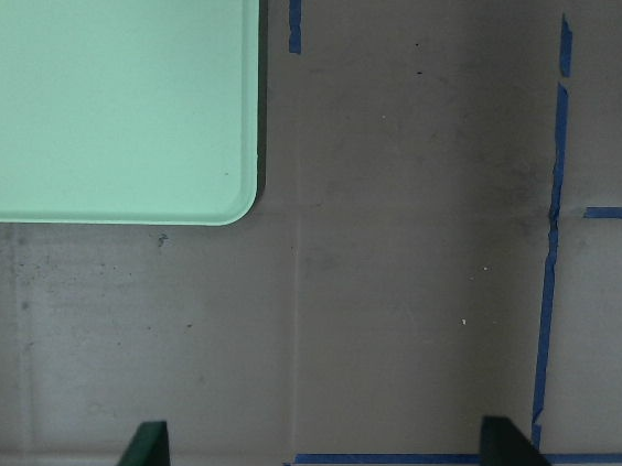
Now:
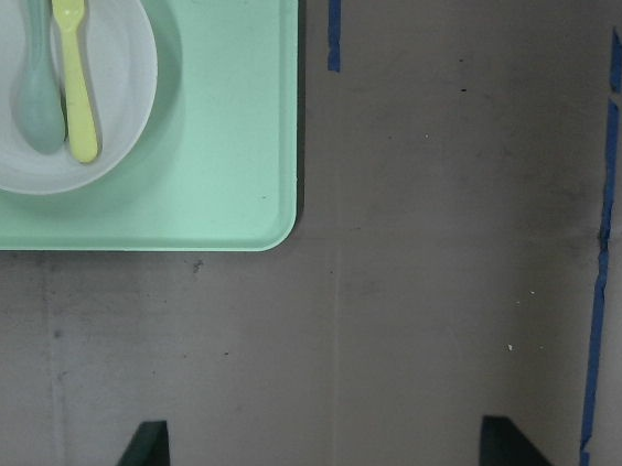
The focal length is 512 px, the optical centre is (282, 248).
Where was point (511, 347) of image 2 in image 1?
[465, 322]
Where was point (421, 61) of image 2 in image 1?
[378, 44]
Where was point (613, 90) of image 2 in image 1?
[562, 75]
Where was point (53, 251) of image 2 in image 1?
[22, 224]
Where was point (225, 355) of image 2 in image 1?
[189, 327]
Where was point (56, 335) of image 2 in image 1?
[24, 306]
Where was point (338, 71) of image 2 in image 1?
[298, 53]
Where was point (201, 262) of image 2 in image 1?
[165, 236]
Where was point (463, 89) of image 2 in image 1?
[418, 72]
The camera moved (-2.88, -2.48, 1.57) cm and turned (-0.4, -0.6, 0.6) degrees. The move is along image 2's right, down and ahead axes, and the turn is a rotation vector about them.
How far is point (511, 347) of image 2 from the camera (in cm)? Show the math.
Match in image 1: (465, 322)
Lens distortion: small
Without the rotation = (465, 322) rotated by (0.4, 0.6, -0.6) degrees = (472, 317)
Disparity in x = 472 - 511 = -39 px
Pixels from centre = 472 - 282 = 190 px
Depth = (focal length × move right - pixels from centre × move ahead) / disparity = (512 × (-2.88) - 190 × 1.57) / (-39) = (-1474.56 - 298.3) / (-39) = -1772.86 / (-39) = 45.5 cm
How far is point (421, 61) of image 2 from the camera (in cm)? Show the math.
Match in image 1: (378, 44)
Lens distortion: small
Without the rotation = (378, 44) rotated by (0.4, 0.6, -0.6) degrees = (382, 38)
Disparity in x = 382 - 421 = -39 px
Pixels from centre = 382 - 282 = 100 px
Depth = (focal length × move right - pixels from centre × move ahead) / disparity = (512 × (-2.88) - 100 × 1.57) / (-39) = (-1474.56 - 157) / (-39) = -1631.56 / (-39) = 41.8 cm
